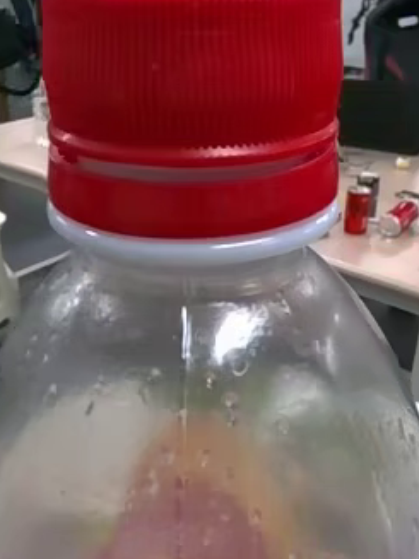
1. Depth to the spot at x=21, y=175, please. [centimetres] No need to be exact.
199 centimeters.
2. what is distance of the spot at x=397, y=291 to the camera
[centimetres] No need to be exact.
131 centimeters.
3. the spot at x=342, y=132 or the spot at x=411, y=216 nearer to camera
The spot at x=411, y=216.
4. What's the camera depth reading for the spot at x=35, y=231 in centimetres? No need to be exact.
356 centimeters.
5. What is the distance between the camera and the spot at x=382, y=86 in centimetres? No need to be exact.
207 centimeters.
